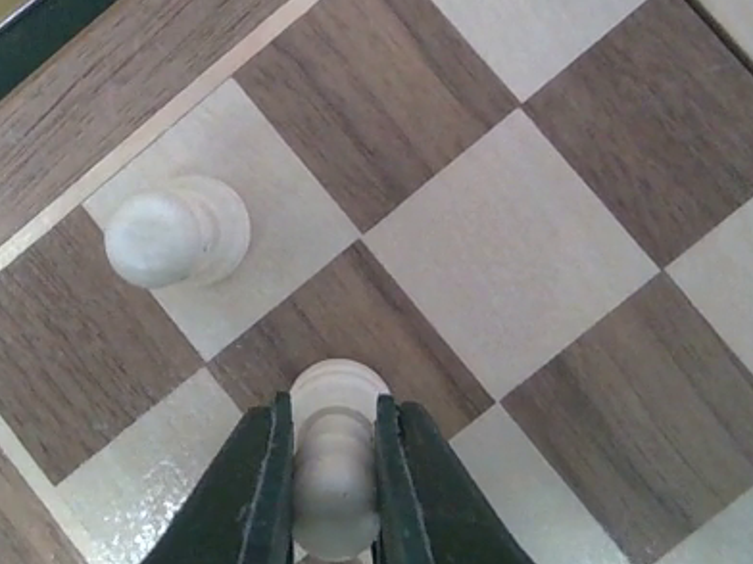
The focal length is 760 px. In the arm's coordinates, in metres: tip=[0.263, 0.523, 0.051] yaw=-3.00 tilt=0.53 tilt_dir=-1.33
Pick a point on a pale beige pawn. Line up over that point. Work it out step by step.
Pale beige pawn: pixel (333, 434)
Going straight down, the gripper lands at: (332, 443)
Error right in the image ≈ 0.001 m
Error up in the image ≈ 0.004 m
Image right, in the arm's axes = (cos(yaw), sin(yaw)) = (cos(-3.00), sin(-3.00)) = (-0.990, -0.141)
Image up, in the arm's axes = (-sin(yaw), cos(yaw)) = (0.141, -0.990)
Move = error right × image right + error up × image up = 0.001 × (-0.990, -0.141) + 0.004 × (0.141, -0.990) = (0.000, -0.004) m
Goal = tip + move = (0.263, 0.523) + (0.000, -0.004) = (0.263, 0.519) m
Length of the move = √(0.000² + (-0.004)²) = 0.004 m
Lined up to begin with (within 0.02 m)? 0.004 < 0.02, so yes
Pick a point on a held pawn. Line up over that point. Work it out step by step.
Held pawn: pixel (335, 503)
Going straight down, the gripper lands at: (332, 443)
Error right in the image ≈ 0.002 m
Error up in the image ≈ -0.002 m
Image right, in the arm's axes = (cos(yaw), sin(yaw)) = (cos(-3.00), sin(-3.00)) = (-0.990, -0.141)
Image up, in the arm's axes = (-sin(yaw), cos(yaw)) = (0.141, -0.990)
Move = error right × image right + error up × image up = 0.002 × (-0.990, -0.141) + (-0.002) × (0.141, -0.990) = (-0.002, 0.002) m
Goal = tip + move = (0.263, 0.523) + (-0.002, 0.002) = (0.261, 0.525) m
Length of the move = √((-0.002)² + 0.002²) = 0.003 m
Lined up to begin with (within 0.02 m)? 0.003 < 0.02, so yes
